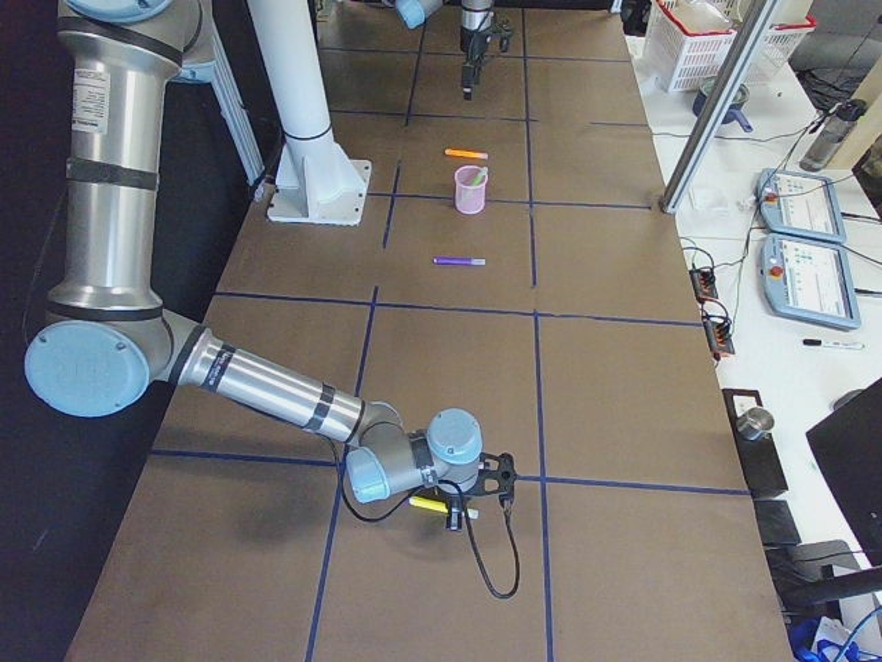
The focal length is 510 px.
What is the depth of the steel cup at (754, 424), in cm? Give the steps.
Opposite edges: (736, 424), (773, 424)
Real size: about 7.9 cm
Size in pixels = 773 - 736 = 37 px
Distance from the camera = focal length * real size / size in pixels = 510 * 7.9 / 37 = 108.9 cm
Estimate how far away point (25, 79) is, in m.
0.739
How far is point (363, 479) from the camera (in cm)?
69.5
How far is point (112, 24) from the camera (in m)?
0.506
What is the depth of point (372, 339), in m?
1.195
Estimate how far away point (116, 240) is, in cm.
56.5
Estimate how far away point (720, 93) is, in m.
1.154
